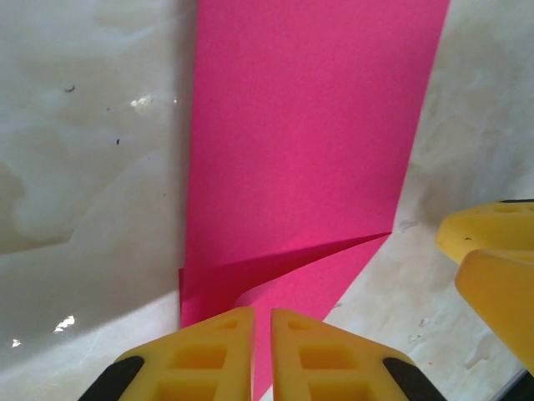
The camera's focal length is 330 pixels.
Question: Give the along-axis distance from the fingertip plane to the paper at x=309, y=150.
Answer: 1.7 inches

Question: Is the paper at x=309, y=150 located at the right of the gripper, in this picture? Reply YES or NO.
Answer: YES

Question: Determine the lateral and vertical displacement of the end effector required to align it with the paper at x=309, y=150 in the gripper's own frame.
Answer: right: 0.6 inches, then up: 1.5 inches

